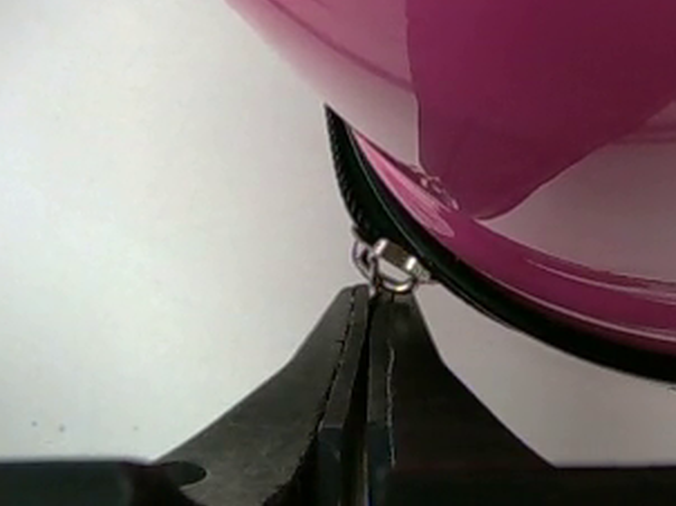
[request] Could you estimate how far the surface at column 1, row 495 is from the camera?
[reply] 0.036 m
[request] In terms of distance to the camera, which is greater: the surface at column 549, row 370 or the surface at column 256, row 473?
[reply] the surface at column 549, row 370
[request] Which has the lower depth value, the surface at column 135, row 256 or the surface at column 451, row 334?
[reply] the surface at column 451, row 334
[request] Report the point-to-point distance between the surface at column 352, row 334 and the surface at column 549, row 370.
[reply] 0.129 m
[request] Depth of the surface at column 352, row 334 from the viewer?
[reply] 0.121 m
